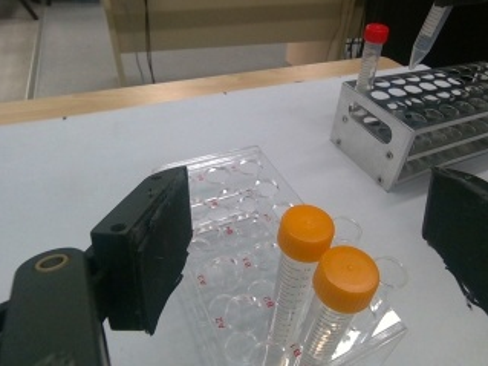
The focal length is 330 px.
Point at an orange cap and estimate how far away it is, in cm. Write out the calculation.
Location: (346, 273)
Edges: (331, 308), (360, 249)
Span in pixels = √((360 - 331)² + (308 - 249)²) = 66 px
Actual span ≈ 2.3 cm
Distance = focal length · actual span / span in pixels = 330 · 2.3 / 66 = 11.5 cm
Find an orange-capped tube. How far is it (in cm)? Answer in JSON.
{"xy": [306, 230], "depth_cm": 12.3}
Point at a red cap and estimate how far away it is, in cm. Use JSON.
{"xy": [375, 32], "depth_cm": 30.3}
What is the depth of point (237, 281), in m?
0.164
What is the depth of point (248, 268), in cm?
17.0
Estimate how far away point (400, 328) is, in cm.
15.0
